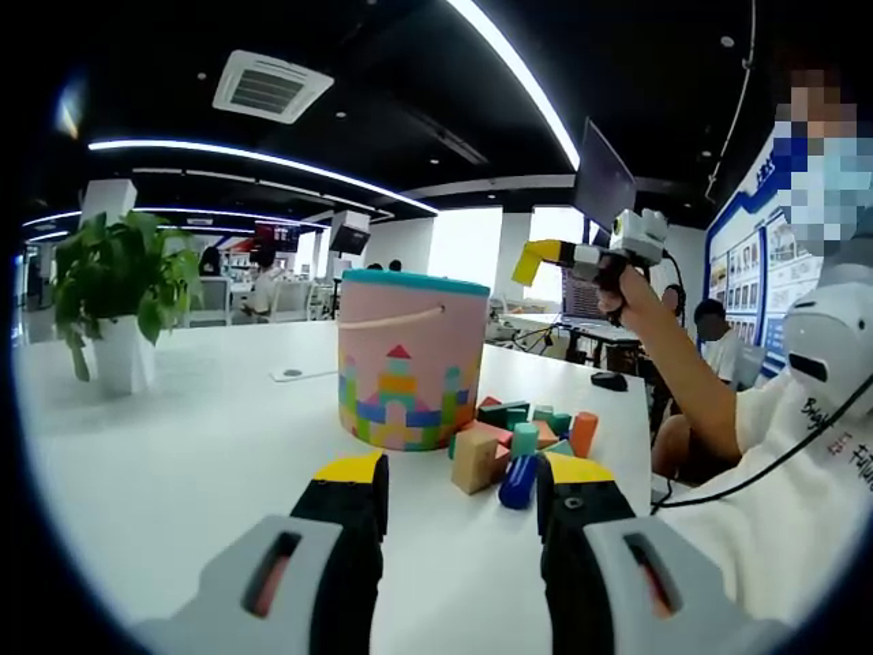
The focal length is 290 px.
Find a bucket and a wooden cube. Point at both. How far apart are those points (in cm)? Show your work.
Bucket: at (411, 328), depth ≈ 29.3 cm
Wooden cube: at (474, 444), depth ≈ 24.4 cm
Difference across the image ≈ 12.2 cm
Depth difference = 29.3 − 24.4 = 4.9 cm
Distance = √(difference across the image² + depth difference²) = √(12.2² + 4.9²) = 13.1 cm
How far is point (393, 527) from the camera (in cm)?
19.5
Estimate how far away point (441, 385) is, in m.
0.315
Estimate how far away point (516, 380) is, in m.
0.649
